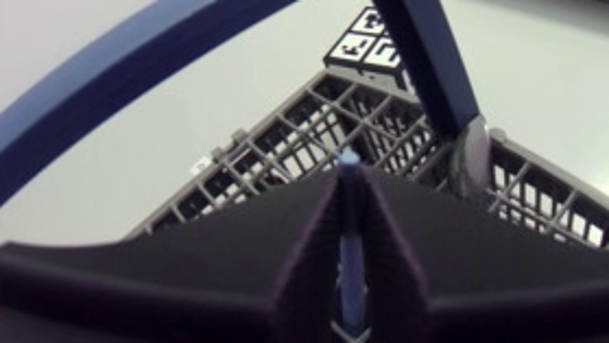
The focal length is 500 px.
farther from lens, the surface at <70, 49> or the surface at <553, 140>: the surface at <70, 49>
range the surface at <145, 210> to the surface at <70, 49>: 28 cm
distance between the surface at <195, 110> and the surface at <367, 99>: 28 cm
depth of the surface at <64, 7>: 52 cm
the surface at <367, 99> distance from viewpoint: 20 cm
the surface at <195, 110> camera distance: 45 cm
